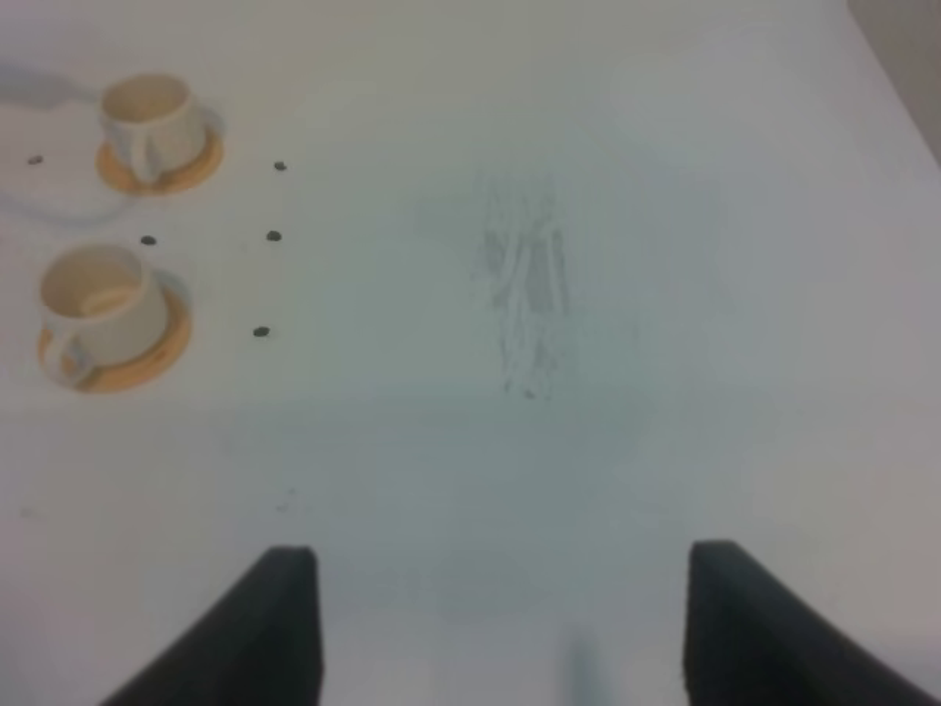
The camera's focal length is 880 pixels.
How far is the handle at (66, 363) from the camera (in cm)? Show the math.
True size ≈ 2.6 cm
Edge pixels: (53, 336), (77, 383)
Apparent size = √((77 − 53)² + (383 − 336)²) = 53 px
Distance from the camera = focal length × true size ÷ apparent size = 880 × 2.6 ÷ 53 = 43.2 cm
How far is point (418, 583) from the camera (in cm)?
37.2
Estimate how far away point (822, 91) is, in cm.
59.3
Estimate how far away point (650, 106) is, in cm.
58.4
